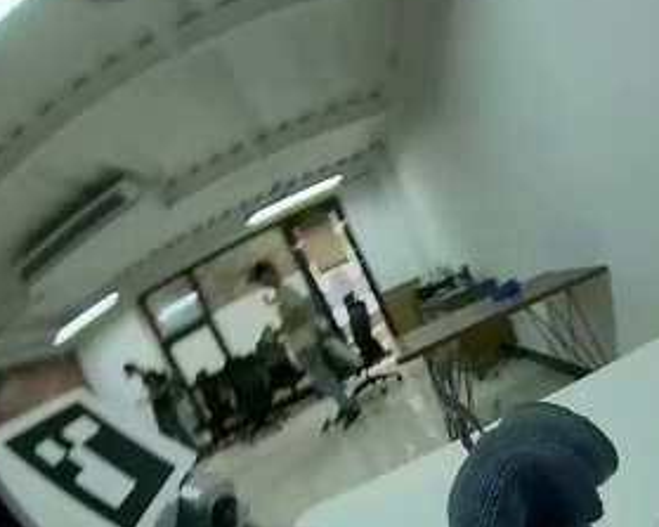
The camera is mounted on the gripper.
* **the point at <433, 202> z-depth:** 3.3 metres
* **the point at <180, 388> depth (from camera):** 4.7 metres
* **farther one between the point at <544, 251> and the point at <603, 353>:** the point at <544, 251>
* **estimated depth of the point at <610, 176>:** 1.0 metres
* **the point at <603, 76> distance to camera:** 0.9 metres
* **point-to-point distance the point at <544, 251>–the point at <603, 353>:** 0.6 metres
